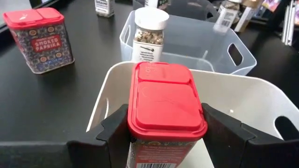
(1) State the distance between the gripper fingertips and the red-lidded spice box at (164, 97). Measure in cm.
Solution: 1.9
